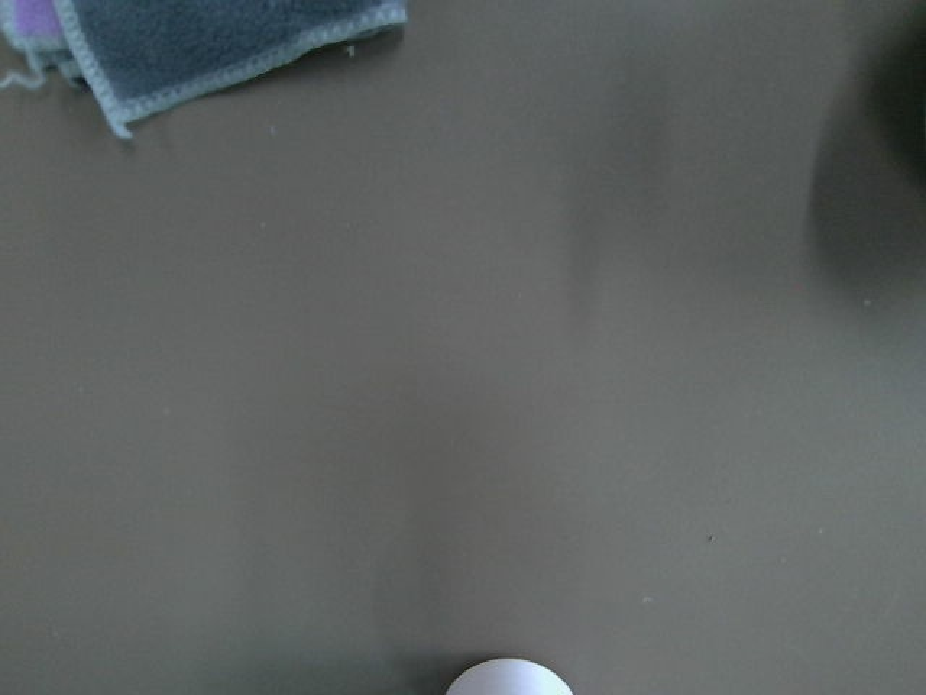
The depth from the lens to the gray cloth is 21.9 cm.
